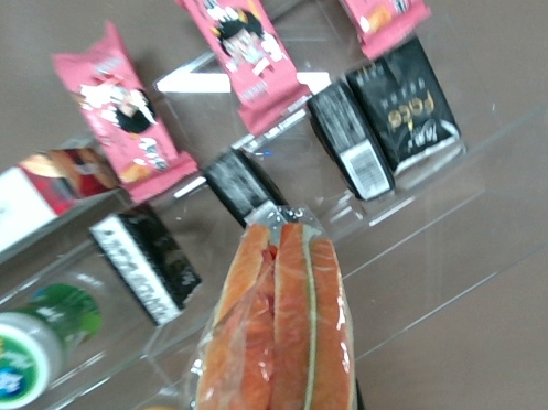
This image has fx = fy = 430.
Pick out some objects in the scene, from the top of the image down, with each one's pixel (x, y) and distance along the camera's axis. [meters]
- black small box: [399, 93], 0.270 m
- pink snack package: [111, 98], 0.310 m
- black small box: [337, 119], 0.249 m
- black small box: [242, 185], 0.253 m
- black small box: [138, 245], 0.258 m

